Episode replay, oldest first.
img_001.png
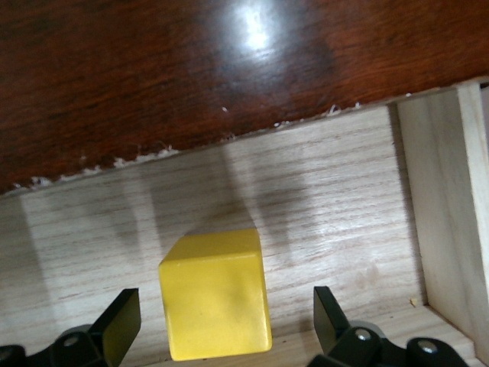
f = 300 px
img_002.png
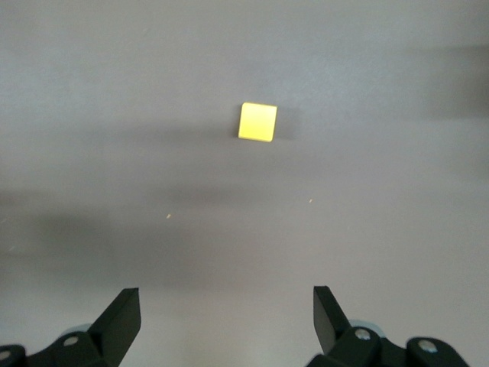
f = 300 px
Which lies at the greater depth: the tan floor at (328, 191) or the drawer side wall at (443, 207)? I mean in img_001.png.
the tan floor
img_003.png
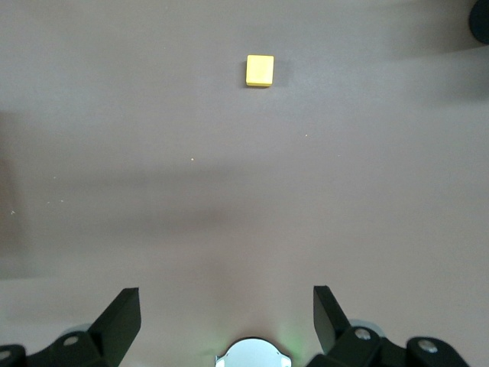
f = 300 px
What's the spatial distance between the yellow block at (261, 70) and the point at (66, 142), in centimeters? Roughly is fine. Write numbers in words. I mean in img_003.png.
forty-four centimetres
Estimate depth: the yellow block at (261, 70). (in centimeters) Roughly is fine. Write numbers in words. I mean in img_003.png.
fifty-five centimetres
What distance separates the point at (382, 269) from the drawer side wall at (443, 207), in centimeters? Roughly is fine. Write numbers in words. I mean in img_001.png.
six centimetres
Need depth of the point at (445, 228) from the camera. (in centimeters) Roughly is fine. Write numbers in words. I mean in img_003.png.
sixty-five centimetres
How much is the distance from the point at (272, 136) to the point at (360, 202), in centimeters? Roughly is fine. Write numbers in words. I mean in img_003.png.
twenty-four centimetres
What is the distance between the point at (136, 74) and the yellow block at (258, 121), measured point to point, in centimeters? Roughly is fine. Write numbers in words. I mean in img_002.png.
twenty-one centimetres
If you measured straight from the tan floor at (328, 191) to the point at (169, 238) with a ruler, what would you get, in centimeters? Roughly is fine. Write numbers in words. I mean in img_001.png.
ten centimetres
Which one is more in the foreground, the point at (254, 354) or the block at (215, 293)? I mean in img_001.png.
the block at (215, 293)
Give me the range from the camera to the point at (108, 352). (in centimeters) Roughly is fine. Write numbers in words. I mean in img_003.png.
twelve centimetres
